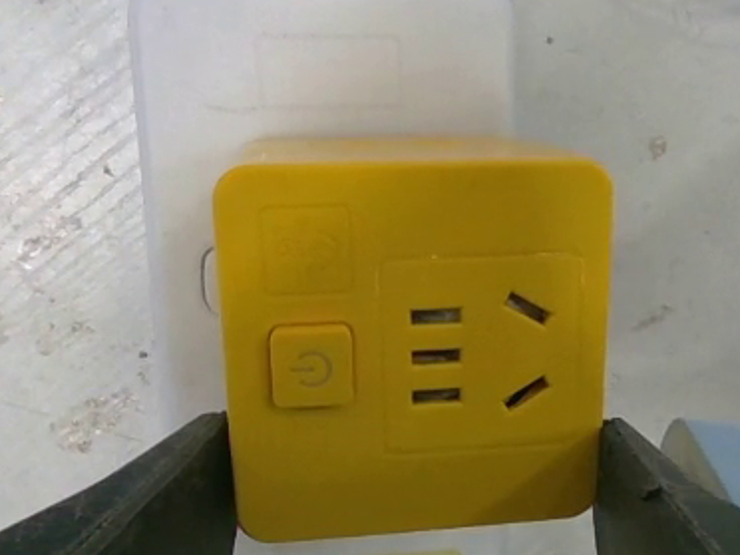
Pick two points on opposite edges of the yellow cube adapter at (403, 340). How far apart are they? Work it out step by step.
Physical span ≈ 5.8 cm
Edge pixels: (225, 340), (605, 340)
Apparent span = 605 − 225 = 380 px
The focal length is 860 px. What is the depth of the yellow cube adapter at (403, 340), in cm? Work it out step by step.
Depth = focal length × physical span ÷ apparent span = 860 × 5.8 ÷ 380 = 13.1 cm
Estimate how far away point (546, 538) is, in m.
0.24
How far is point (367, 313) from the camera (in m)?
0.12
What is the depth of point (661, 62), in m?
0.22
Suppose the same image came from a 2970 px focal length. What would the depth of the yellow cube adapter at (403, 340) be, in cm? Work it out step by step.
Depth = focal length × physical span ÷ apparent span = 2970 × 5.8 ÷ 380 = 45.3 cm
